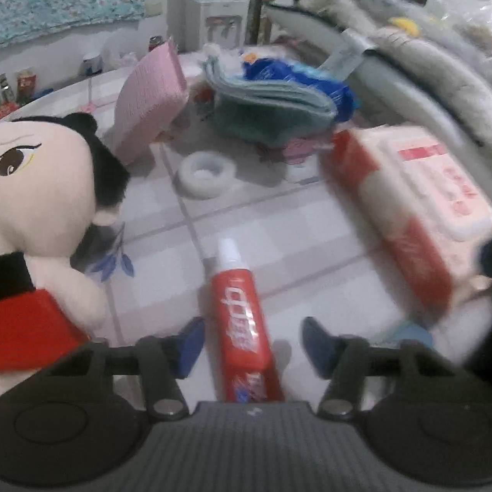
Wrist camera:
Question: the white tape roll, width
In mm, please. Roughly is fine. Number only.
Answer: 52

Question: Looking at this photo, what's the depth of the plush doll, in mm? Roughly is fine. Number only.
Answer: 107

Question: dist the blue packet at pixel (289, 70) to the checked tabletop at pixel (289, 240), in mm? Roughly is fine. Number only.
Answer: 191

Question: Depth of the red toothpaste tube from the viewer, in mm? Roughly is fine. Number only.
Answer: 162

